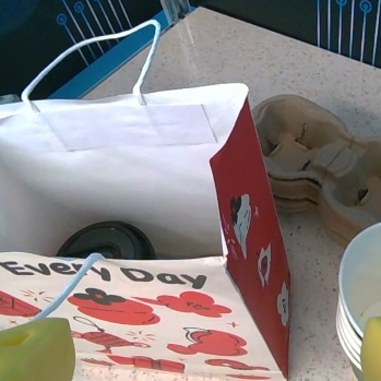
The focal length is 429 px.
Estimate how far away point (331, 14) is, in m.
0.59
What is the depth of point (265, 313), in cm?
28.1
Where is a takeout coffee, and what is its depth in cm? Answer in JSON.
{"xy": [108, 239], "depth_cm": 36.6}
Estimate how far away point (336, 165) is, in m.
0.40
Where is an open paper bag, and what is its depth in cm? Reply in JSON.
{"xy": [79, 188], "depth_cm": 35.6}
